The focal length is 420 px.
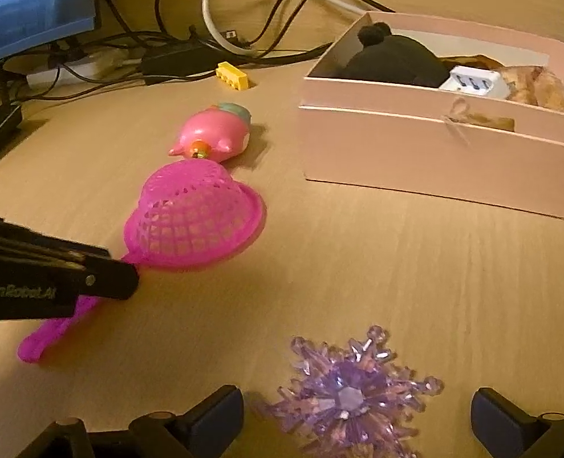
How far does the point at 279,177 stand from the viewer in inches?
11.22

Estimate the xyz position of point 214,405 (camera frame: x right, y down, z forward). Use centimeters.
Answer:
(-2.1, 5.0, 11.5)

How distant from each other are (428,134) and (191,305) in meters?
0.158

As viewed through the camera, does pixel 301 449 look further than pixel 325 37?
No

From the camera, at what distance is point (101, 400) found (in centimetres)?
17.4

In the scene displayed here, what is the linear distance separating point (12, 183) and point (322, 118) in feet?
1.010

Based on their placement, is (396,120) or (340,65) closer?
(396,120)

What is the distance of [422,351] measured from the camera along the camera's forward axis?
0.172 metres

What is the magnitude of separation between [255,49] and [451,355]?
453 mm

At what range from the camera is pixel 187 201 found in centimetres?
22.8

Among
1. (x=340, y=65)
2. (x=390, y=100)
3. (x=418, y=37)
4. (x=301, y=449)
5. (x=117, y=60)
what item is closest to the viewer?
(x=301, y=449)

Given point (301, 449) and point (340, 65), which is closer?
point (301, 449)

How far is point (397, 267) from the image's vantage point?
8.32 inches

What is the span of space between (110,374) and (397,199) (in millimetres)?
189

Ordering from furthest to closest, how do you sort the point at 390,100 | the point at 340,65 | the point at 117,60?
the point at 117,60 → the point at 340,65 → the point at 390,100

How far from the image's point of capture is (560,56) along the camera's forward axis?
31.7 centimetres

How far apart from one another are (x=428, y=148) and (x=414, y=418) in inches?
5.97

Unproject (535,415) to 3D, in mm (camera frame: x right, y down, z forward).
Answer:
(102, 74, 139)

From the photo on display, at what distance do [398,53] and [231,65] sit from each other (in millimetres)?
252

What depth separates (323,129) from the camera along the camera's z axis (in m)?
0.250

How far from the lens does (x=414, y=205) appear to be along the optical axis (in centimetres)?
24.9

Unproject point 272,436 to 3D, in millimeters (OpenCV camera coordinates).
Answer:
(-6, 79, 152)

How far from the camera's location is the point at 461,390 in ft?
0.505
